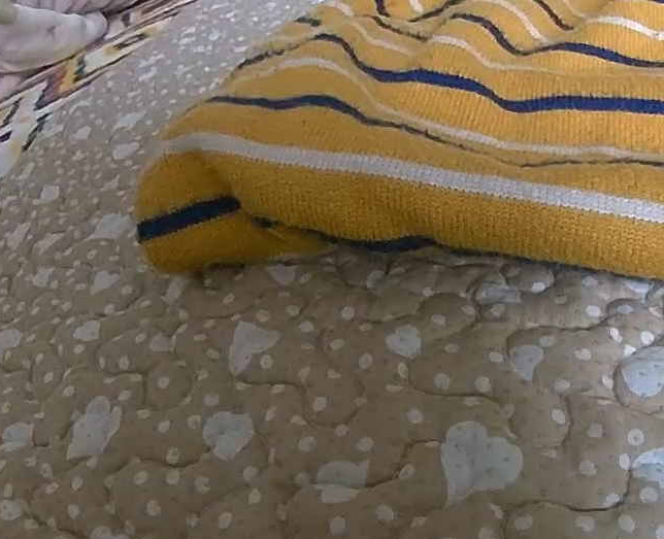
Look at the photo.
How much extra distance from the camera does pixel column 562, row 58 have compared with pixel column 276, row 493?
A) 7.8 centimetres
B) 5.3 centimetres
A

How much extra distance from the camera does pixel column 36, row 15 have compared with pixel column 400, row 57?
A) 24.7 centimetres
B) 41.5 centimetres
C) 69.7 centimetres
A

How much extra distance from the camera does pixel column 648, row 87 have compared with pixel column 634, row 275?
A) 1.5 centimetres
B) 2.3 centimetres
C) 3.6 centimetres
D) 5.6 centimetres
C

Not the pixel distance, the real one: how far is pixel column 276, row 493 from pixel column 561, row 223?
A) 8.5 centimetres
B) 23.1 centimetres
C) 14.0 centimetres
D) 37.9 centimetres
A

